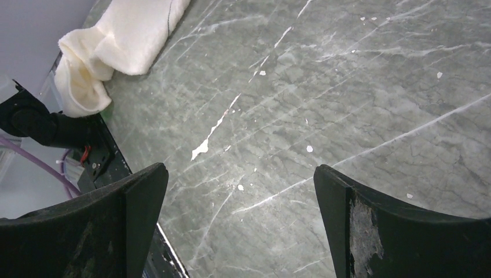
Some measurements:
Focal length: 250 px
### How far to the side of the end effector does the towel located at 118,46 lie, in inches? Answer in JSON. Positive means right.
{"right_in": -9.1}

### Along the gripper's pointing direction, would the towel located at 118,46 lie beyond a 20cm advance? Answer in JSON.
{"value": true}

